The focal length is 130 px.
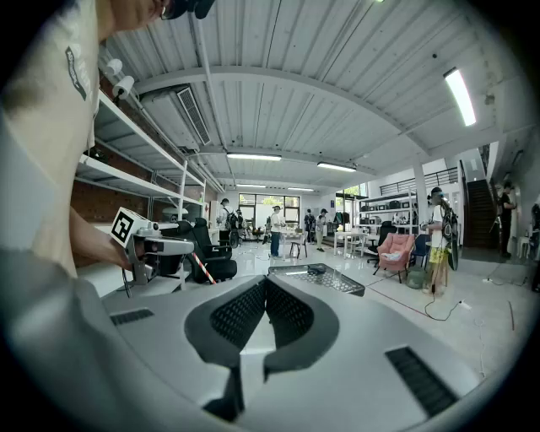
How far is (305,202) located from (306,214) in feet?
1.735

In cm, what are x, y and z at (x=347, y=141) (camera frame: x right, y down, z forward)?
(176.5, -165.6, 241.8)

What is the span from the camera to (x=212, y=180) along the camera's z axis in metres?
4.332

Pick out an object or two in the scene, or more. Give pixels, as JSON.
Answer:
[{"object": "straw", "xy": [206, 272]}]

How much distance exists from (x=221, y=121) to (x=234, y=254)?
140.72 inches

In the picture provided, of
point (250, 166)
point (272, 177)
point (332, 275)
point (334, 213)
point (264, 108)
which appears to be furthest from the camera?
point (334, 213)

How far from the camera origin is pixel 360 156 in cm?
261.3

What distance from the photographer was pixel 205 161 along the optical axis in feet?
11.856

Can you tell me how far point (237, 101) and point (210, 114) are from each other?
573 millimetres

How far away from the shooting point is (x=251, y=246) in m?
4.945

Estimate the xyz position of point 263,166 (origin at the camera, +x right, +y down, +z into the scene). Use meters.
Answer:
(-0.203, -1.574, 4.090)

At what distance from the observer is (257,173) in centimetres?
472.3

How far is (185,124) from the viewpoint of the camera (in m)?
1.590

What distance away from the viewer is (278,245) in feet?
12.848

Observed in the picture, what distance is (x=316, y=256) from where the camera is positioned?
152.62 inches

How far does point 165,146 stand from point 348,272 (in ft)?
15.573

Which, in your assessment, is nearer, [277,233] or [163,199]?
[163,199]

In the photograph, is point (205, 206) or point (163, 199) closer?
point (163, 199)
